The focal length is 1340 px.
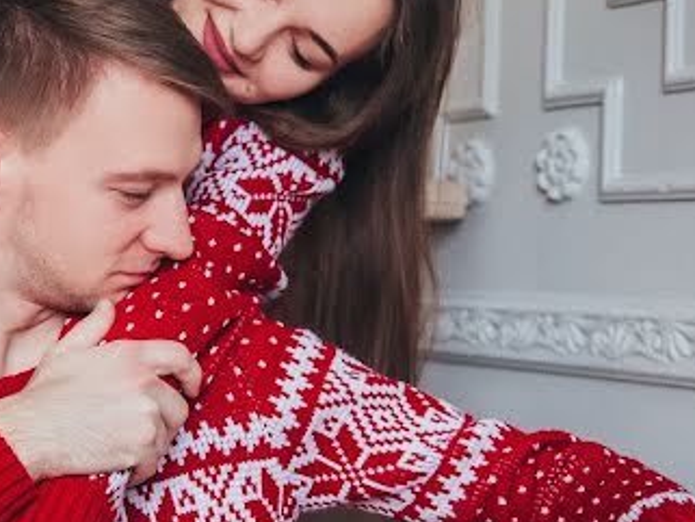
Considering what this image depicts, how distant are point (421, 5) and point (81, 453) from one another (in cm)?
73

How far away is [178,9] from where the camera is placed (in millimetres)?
1532

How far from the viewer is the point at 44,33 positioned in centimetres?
123

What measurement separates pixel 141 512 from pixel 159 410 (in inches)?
6.3

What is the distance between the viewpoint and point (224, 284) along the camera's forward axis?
1.34m

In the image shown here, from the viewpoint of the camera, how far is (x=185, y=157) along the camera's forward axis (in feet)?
4.04

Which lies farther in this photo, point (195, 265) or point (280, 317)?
point (280, 317)

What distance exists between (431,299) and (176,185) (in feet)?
2.64

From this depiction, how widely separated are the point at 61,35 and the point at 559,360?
33.9 inches

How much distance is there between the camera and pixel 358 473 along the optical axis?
4.30 ft

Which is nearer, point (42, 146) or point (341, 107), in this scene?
point (42, 146)

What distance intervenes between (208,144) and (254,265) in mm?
180

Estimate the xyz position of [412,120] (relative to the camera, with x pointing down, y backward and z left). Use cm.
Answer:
(-16, -161, -7)

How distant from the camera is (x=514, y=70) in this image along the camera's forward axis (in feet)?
6.43

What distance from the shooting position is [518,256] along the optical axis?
1.92 metres

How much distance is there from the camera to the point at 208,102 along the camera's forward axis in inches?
49.6

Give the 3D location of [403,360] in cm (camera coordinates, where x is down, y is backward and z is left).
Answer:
(12, -165, -7)

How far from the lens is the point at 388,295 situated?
1638 millimetres

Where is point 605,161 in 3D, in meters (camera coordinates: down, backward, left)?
(-0.12, -1.76, -0.31)

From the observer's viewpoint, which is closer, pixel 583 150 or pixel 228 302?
pixel 228 302

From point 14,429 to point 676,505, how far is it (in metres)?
0.55
